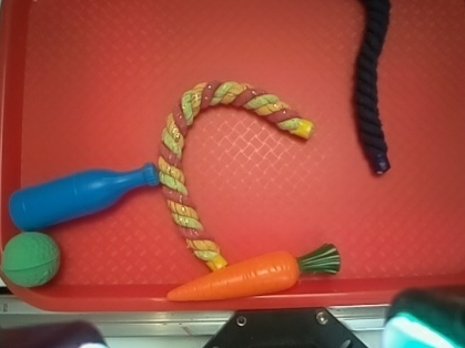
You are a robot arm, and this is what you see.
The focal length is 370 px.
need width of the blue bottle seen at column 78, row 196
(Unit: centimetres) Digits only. 3.0
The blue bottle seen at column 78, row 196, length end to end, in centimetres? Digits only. 11.3
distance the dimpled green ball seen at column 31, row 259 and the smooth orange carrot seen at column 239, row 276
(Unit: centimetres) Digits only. 14.3
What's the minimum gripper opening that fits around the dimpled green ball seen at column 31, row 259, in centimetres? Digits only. 3.8
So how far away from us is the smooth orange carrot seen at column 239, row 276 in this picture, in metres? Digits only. 0.257
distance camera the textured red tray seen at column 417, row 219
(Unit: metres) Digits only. 0.290
